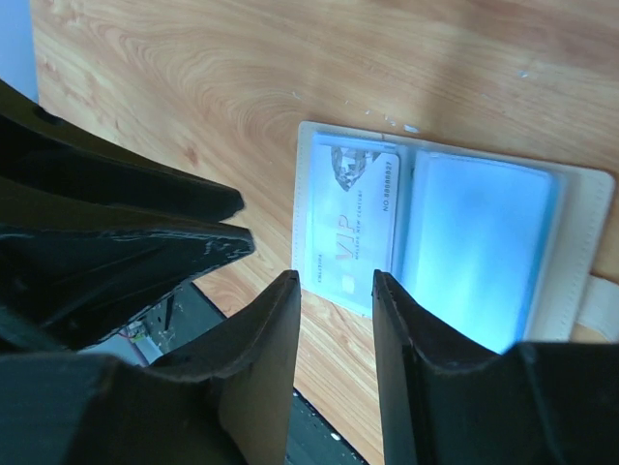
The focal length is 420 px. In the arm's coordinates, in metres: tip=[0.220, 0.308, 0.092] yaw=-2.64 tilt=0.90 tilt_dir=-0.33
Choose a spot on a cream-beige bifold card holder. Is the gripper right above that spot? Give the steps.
Cream-beige bifold card holder: pixel (474, 222)
Where the gripper would land: (421, 237)
Error right in the image ~ 0.026 m
Error up in the image ~ 0.012 m
Image right, in the arm's axes = (cos(yaw), sin(yaw)) = (cos(-2.64), sin(-2.64)) = (-0.877, -0.481)
Image up, in the arm's axes = (-sin(yaw), cos(yaw)) = (0.481, -0.877)
Move = error right * image right + error up * image up = 0.026 * (-0.877, -0.481) + 0.012 * (0.481, -0.877) = (-0.017, -0.023) m
Target = tip + move = (0.220, 0.308) + (-0.017, -0.023) = (0.203, 0.285) m
Distance to move = sqrt((-0.017)**2 + (-0.023)**2) = 0.029 m
Lined up (within 0.02 m)? 0.029 >= 0.02, so no
